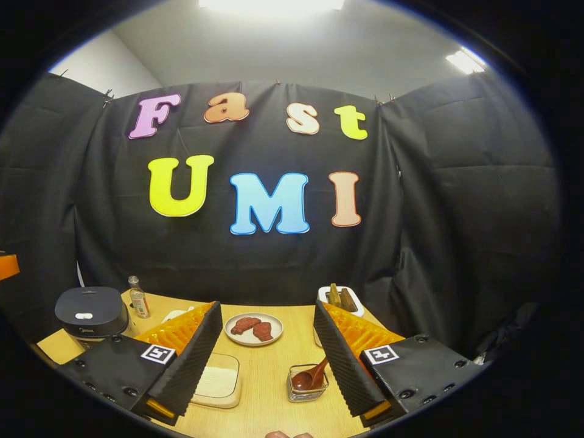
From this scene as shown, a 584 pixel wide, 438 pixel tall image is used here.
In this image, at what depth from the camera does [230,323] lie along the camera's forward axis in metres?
0.568

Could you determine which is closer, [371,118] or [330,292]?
[330,292]

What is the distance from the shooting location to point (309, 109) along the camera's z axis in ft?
3.136

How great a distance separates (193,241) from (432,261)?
1150 millimetres

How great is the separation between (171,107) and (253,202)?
757mm

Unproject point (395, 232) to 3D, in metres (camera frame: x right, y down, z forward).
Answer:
(0.578, 0.079, 0.988)

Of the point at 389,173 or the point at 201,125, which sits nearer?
the point at 201,125

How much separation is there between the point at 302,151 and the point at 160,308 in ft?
3.453

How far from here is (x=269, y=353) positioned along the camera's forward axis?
44.7cm

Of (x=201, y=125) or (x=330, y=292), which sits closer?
(x=330, y=292)

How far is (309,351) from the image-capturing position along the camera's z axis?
46.0 cm

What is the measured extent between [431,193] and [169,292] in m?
1.410

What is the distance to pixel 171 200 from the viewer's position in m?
0.742

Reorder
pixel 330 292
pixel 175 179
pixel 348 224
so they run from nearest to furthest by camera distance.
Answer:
pixel 330 292 < pixel 175 179 < pixel 348 224

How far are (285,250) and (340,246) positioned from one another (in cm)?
28.8

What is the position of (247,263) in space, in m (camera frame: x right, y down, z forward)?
(-0.195, 0.225, 0.844)

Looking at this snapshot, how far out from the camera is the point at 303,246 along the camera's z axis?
35.86 inches

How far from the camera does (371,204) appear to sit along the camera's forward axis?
1.002 meters

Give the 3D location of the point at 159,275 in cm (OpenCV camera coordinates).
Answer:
(-61.5, 30.5, 73.0)

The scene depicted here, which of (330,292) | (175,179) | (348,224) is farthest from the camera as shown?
(348,224)

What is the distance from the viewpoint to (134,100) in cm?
63.7

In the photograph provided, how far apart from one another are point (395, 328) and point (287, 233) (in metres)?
0.863

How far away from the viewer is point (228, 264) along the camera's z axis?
2.695 ft
